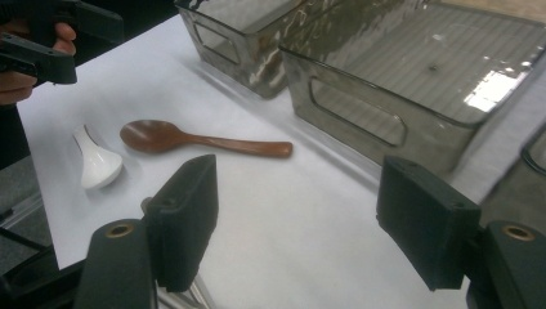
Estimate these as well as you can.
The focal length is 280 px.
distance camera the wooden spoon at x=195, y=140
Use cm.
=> Roughly 27.3 centimetres.
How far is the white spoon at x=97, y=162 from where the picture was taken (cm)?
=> Roughly 28.0 centimetres.
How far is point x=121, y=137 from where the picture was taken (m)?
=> Roughly 0.287 metres.
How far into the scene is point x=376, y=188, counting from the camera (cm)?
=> Roughly 21.7 centimetres.
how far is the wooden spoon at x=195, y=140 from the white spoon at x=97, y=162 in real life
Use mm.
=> Roughly 103 millimetres.
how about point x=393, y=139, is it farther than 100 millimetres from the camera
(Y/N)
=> Y.
